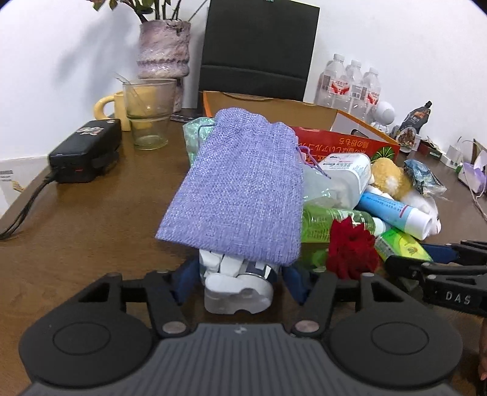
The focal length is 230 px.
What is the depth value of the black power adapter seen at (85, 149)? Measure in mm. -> 219 mm
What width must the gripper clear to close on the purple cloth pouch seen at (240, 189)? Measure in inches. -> 3.6 in
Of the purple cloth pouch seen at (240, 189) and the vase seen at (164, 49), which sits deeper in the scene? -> The vase
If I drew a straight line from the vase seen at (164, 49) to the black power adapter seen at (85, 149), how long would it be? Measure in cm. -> 32.2 cm
